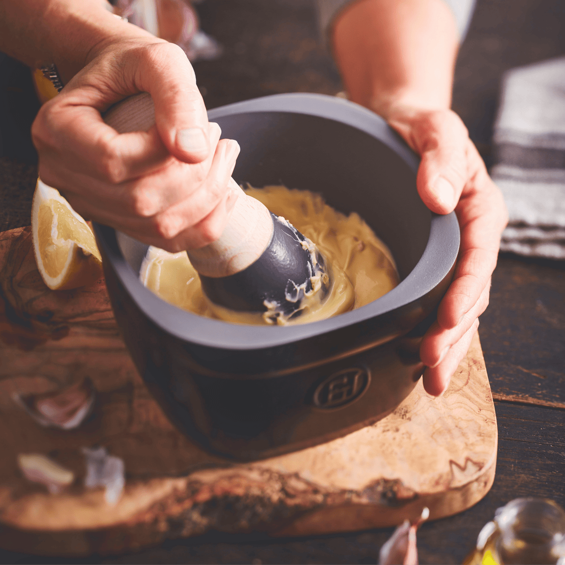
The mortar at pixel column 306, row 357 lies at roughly 12.8 inches from the camera.
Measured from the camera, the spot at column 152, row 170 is 12.6 inches away.
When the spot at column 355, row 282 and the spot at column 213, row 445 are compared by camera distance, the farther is the spot at column 355, row 282.
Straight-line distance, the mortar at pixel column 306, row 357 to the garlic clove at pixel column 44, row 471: 5.2 inches.
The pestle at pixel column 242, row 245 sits 14.6 inches from the camera.
